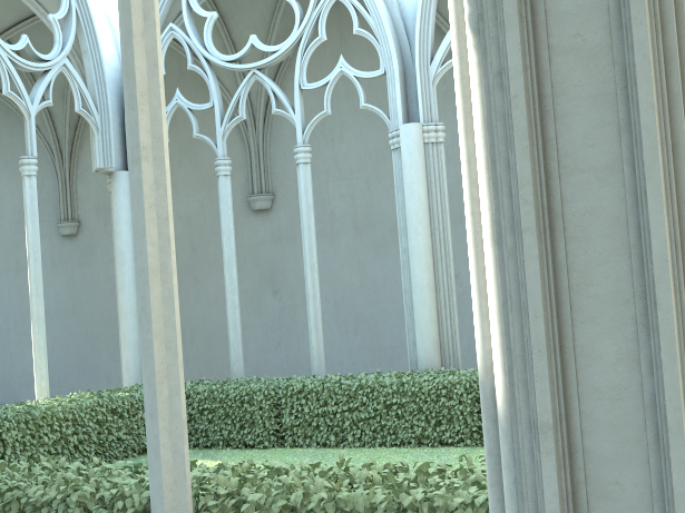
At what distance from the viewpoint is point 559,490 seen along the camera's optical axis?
10.9 feet

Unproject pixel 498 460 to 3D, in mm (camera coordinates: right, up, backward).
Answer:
(580, -761, -3702)

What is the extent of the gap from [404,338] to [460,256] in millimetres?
1751

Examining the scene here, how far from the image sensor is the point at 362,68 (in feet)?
58.4

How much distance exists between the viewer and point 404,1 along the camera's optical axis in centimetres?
1335

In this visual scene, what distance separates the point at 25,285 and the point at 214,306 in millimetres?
4776

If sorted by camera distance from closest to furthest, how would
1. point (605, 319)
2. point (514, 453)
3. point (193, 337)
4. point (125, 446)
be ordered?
point (605, 319)
point (514, 453)
point (125, 446)
point (193, 337)

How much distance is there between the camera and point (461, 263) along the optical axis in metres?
17.0

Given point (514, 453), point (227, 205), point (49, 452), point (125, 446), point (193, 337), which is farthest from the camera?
point (193, 337)

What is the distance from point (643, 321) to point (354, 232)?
14530mm

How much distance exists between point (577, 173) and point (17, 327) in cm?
1933

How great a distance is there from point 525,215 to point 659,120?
522 mm

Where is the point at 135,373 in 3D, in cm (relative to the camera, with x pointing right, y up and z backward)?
(-304, -171, -1432)

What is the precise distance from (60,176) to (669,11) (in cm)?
1841

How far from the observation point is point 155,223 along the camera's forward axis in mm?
4372

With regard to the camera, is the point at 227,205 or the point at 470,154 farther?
the point at 227,205

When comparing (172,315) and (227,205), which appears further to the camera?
(227,205)

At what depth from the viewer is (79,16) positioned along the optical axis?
548 inches

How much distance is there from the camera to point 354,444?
39.3 ft

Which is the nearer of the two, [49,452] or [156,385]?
[156,385]

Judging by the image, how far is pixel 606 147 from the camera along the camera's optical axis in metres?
3.37

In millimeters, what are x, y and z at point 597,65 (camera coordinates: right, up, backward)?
(857, 645, -3385)

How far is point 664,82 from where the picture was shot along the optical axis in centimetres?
325
